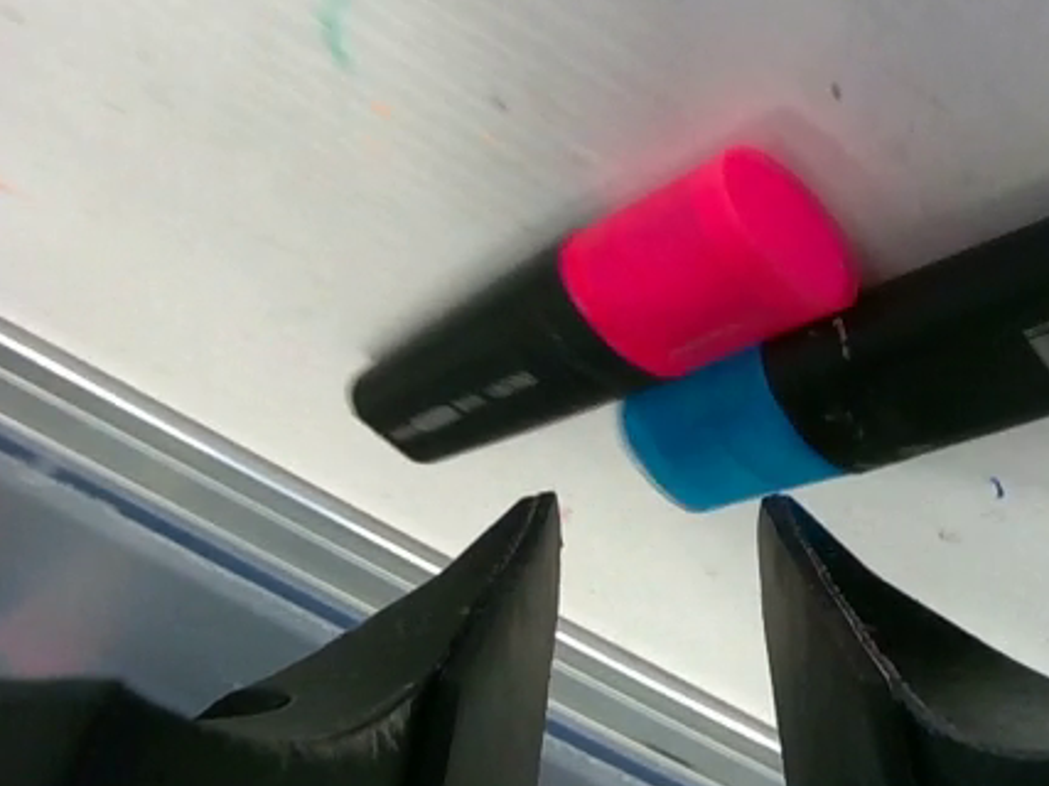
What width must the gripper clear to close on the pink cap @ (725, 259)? 2.4cm.
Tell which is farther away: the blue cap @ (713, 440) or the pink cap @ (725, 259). The blue cap.
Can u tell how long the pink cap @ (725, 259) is 3.5cm.
